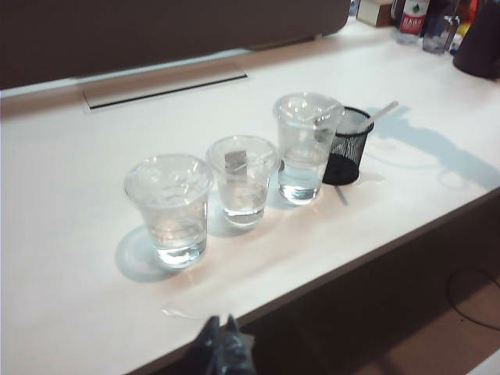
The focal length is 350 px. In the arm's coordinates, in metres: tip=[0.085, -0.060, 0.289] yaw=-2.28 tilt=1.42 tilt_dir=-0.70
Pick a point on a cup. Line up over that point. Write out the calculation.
Cup: at (170, 206)
Where the gripper would land: below the picture
Offset right in the picture ≈ -0.083 m
Offset up in the picture ≈ 0.223 m
Picture right, in the arm's axes = (cos(yaw), sin(yaw)) = (cos(-2.28), sin(-2.28)) = (-0.651, -0.759)
Picture up, in the arm's axes = (-sin(yaw), cos(yaw)) = (0.759, -0.651)
Move = offset right * picture right + offset up * picture up = -0.083 * (-0.651, -0.759) + 0.223 * (0.759, -0.651) = (0.223, -0.082) m
Target = tip + move = (0.085, -0.060) + (0.223, -0.082) = (0.308, -0.142) m
Length of the move = sqrt(0.223^2 + (-0.082)^2) = 0.238 m
Lined up before moving (within 0.02 m)? 0.238 >= 0.02, so no
